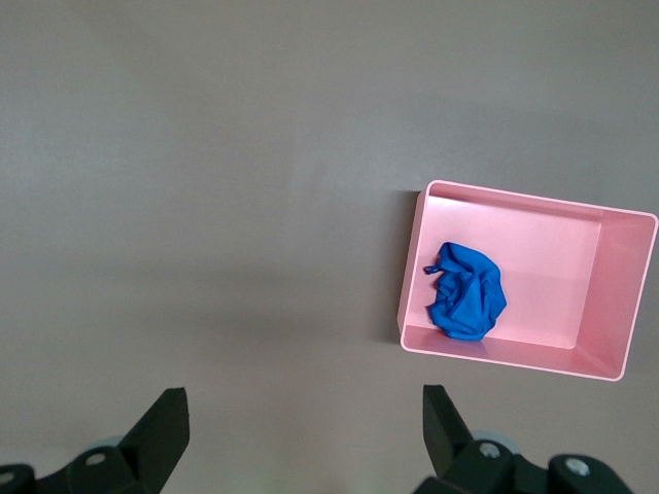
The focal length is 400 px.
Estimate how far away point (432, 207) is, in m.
0.64
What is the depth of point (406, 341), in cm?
59.7
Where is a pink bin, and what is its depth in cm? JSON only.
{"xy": [617, 309], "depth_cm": 58.4}
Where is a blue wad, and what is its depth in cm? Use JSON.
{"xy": [467, 291], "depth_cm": 61.2}
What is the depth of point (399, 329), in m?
0.62
